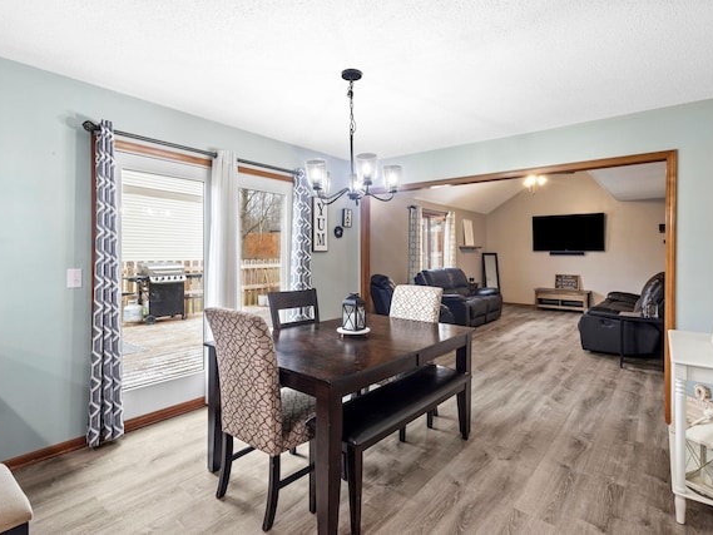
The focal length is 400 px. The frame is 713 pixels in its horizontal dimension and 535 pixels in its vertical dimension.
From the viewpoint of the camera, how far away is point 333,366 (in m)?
1.93

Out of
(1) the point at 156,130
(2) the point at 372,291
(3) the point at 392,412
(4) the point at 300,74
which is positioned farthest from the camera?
(2) the point at 372,291

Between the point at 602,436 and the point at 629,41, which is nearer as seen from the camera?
the point at 629,41

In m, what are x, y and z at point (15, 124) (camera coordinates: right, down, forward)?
(-2.09, -0.87, 2.47)

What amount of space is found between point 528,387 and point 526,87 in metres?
2.73

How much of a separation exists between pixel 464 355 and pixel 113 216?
2644 mm

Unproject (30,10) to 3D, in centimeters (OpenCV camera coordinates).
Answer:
(-159, -125, 197)

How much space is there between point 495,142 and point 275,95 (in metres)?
2.26

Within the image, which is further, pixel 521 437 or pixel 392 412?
pixel 521 437

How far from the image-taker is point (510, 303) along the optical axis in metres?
9.57

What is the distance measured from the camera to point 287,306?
3072mm

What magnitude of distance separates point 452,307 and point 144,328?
15.5ft

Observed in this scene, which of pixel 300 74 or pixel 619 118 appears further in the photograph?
pixel 619 118

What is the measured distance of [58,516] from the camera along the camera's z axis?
2.01 meters

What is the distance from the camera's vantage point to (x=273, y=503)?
1.89m

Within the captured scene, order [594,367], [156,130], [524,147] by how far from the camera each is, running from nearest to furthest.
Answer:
1. [156,130]
2. [524,147]
3. [594,367]

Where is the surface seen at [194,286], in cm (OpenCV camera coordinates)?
(-139, 16, 343)

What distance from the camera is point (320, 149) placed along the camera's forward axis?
4.41 m

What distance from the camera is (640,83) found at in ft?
8.84

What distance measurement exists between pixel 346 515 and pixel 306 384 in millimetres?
760

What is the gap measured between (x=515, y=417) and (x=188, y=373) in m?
2.73

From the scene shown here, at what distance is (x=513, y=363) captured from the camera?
15.3ft

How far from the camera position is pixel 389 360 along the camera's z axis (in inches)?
79.8
